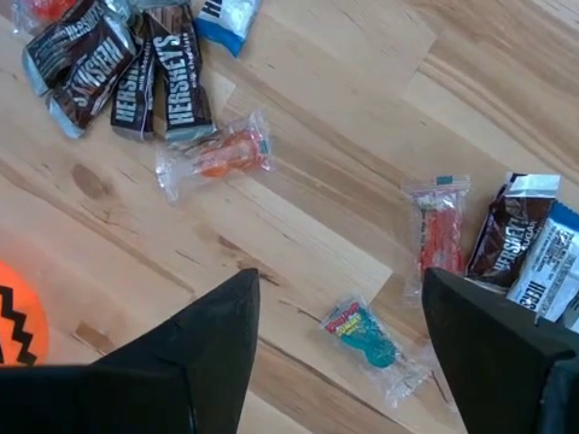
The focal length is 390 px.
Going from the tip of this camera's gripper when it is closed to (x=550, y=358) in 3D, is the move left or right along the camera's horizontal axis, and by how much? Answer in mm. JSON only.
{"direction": "right", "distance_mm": 23}

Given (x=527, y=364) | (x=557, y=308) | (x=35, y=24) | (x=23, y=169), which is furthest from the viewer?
(x=23, y=169)

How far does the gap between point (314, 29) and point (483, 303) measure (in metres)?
0.196

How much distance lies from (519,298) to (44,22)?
0.333m

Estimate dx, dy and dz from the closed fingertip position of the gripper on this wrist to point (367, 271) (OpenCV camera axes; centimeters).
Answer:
(3.3, 1.6, 13.8)

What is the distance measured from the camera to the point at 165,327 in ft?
0.235

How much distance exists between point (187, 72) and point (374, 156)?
0.399ft

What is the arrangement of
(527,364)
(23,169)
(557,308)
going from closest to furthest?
(527,364) < (557,308) < (23,169)

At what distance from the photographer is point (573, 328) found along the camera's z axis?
20.4cm

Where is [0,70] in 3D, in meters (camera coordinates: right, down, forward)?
(-0.197, -0.100, 0.275)

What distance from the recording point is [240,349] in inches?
3.35

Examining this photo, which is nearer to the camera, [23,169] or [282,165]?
[282,165]

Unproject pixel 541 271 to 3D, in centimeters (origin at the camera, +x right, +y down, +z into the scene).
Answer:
(14.1, 3.1, 21.0)

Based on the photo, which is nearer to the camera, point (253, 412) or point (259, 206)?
point (259, 206)

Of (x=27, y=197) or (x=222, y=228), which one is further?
(x=27, y=197)

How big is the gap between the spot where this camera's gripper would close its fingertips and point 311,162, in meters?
0.143

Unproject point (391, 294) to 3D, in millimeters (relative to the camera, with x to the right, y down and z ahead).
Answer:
(65, 50, 246)

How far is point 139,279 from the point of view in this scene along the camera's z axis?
283 millimetres

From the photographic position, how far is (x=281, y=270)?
25.9 centimetres

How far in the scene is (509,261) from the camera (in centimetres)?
21.5

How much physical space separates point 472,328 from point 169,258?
0.231 metres

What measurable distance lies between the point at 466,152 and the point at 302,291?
133 millimetres

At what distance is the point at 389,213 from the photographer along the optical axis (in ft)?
0.777

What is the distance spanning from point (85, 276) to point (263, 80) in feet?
0.630

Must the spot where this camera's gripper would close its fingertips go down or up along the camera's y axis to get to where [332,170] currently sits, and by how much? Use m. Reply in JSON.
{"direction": "up", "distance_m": 0.047}

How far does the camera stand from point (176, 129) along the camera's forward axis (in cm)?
24.3

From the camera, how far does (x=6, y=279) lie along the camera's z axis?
0.961ft
